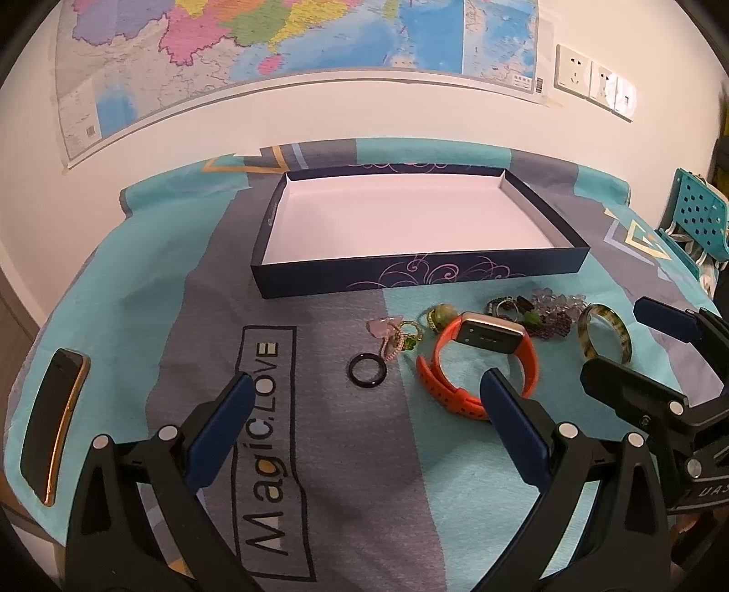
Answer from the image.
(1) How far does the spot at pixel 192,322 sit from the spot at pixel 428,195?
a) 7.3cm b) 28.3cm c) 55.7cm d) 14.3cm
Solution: b
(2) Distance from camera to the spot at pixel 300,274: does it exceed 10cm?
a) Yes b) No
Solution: a
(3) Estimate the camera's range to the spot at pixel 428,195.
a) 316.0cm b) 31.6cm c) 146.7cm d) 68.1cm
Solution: b
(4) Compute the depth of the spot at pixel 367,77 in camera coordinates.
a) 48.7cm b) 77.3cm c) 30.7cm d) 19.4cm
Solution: c
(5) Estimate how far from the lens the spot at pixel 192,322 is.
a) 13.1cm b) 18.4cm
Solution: b
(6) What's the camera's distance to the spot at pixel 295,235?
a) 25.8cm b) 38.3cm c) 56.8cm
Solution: a
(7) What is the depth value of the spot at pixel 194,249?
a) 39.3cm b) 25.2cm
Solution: b
